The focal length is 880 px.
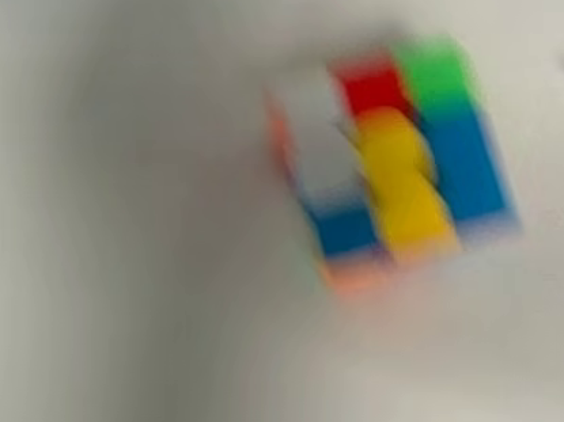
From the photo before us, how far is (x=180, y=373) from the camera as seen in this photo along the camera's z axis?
0.985ft

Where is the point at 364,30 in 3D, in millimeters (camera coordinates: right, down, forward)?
(29, -65, 320)

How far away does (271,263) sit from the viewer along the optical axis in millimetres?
306

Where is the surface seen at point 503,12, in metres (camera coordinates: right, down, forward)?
(0.078, -0.071, 0.322)

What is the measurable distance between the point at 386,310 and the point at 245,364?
0.168ft

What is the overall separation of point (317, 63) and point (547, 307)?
11.5 cm

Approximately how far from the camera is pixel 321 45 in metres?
0.319

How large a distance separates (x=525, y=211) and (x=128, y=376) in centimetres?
14.7

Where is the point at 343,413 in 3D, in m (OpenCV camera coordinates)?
(0.019, 0.067, 0.298)

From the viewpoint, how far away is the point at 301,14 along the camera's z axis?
32.1 cm

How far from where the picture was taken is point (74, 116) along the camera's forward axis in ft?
1.034

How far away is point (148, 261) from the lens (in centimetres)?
30.6

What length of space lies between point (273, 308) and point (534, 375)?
0.290 feet

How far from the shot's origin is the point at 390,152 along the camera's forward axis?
10.00 inches

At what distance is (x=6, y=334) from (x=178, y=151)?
8.8cm

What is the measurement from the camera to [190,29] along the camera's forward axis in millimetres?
321

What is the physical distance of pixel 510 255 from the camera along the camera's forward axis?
307mm

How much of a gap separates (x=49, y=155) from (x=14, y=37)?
0.048m
